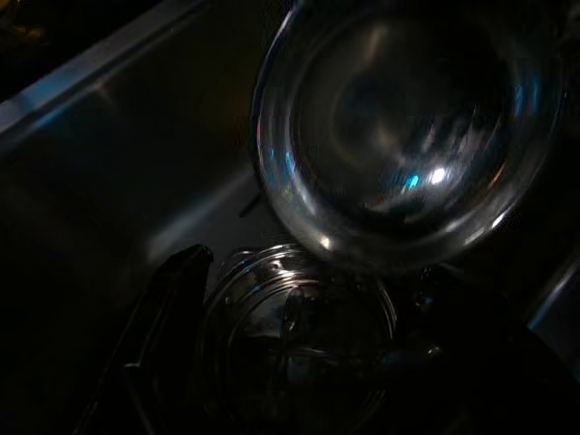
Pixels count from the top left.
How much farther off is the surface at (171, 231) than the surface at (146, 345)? 329 millimeters.
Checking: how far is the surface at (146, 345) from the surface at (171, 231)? 345 millimeters.
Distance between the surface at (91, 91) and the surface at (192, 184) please 132 millimeters.
